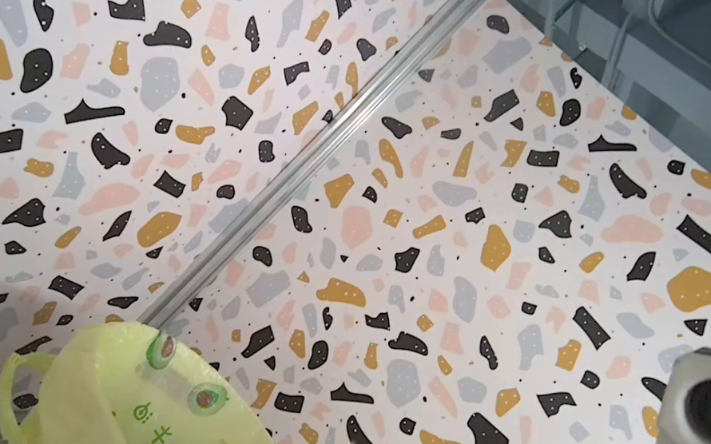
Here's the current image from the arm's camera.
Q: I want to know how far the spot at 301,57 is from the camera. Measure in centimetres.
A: Somewhere near 71 centimetres.
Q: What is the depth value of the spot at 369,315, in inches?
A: Close to 30 inches.
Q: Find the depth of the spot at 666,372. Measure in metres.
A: 0.67 metres, roughly.
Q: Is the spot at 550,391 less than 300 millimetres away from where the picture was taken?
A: no
